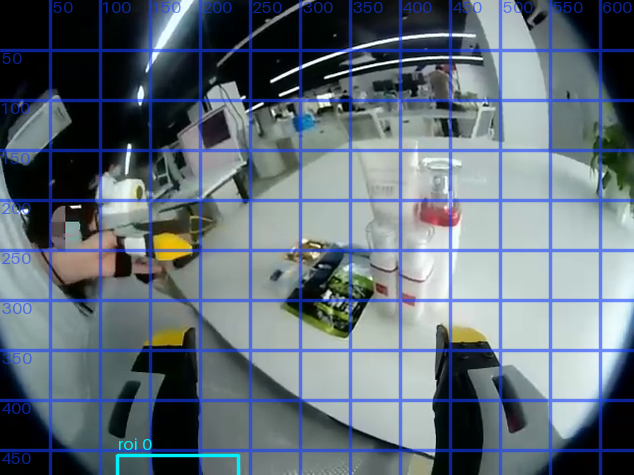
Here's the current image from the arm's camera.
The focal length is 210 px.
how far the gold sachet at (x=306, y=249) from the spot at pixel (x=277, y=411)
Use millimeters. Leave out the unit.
280
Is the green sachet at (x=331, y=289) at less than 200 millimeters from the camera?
no
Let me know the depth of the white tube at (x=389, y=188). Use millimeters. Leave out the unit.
178
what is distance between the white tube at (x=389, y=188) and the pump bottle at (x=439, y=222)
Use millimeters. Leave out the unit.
55
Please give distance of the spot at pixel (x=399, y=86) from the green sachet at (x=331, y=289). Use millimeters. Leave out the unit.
4806
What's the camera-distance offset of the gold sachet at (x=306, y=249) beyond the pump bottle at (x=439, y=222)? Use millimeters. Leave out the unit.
239
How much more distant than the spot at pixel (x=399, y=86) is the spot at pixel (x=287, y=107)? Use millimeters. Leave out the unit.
924
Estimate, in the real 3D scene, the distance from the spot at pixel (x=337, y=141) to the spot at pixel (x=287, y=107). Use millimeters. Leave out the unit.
2637
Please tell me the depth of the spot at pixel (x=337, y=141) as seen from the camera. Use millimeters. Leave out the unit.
2559
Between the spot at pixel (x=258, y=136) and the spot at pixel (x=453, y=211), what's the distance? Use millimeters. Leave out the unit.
4029
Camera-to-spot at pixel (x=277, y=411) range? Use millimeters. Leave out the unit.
166
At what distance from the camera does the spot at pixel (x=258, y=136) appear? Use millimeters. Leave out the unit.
3518
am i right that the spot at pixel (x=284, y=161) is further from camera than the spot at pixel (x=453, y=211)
yes
